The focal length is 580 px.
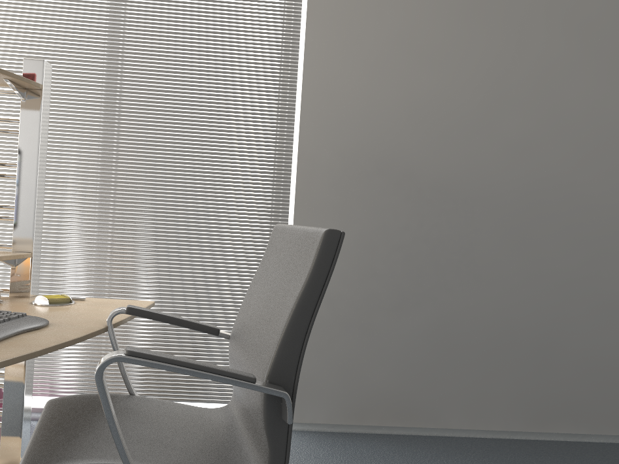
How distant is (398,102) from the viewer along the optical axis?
2.96 meters

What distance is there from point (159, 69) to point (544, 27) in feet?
6.59

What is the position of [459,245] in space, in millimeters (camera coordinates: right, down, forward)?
(780, 69, 3002)

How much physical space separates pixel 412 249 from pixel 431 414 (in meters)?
0.86

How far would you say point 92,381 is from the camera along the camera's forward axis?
2970 millimetres

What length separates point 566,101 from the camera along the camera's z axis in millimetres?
3017

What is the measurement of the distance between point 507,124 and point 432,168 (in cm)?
46

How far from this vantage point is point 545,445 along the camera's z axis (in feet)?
9.66

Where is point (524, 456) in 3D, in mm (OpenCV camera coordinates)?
(1030, 1075, 2783)

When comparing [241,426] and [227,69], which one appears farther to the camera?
[227,69]

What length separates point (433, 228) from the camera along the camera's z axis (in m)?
2.99

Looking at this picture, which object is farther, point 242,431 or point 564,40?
point 564,40

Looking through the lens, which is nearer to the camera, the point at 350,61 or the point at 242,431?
the point at 242,431

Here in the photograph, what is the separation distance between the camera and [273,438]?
127 centimetres

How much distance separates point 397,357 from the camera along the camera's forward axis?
299cm

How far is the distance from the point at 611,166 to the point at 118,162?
101 inches

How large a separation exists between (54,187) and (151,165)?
1.64ft

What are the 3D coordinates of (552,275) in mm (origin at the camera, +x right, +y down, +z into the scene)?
(1272, 228, 3033)

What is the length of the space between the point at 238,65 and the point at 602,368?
8.16ft

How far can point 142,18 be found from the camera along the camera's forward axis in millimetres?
2944

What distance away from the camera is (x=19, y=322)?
1.51 meters
